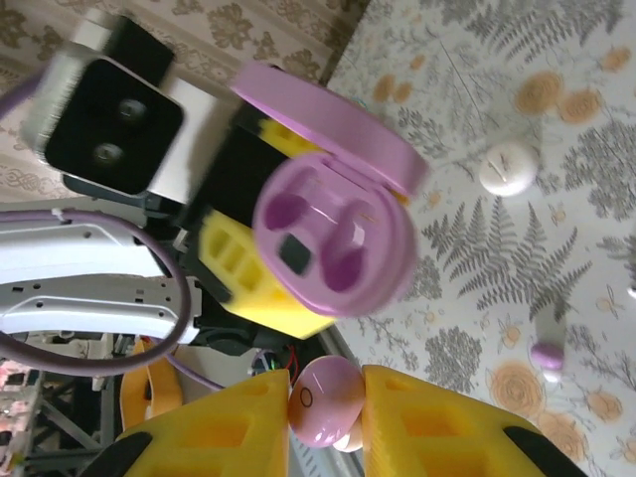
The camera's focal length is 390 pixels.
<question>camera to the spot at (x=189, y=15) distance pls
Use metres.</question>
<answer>0.576 m</answer>
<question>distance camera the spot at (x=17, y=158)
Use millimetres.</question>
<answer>551 mm</answer>
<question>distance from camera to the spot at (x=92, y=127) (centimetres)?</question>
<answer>13.1 cm</answer>
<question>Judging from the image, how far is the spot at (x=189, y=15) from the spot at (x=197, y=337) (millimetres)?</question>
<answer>471 mm</answer>
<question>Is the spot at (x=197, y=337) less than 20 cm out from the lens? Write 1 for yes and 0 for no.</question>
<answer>0</answer>
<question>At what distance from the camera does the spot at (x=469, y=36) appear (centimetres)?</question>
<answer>41.8 cm</answer>
